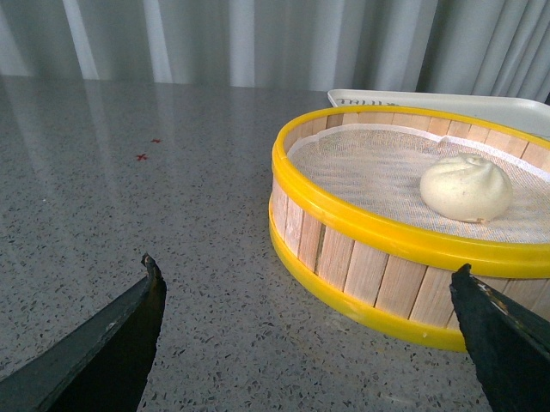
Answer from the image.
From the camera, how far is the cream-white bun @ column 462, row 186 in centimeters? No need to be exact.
23 cm
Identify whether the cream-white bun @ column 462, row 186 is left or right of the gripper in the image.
Right
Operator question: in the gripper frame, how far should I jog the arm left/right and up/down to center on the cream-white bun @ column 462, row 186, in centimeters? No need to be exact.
Right: 12 cm, down: 3 cm
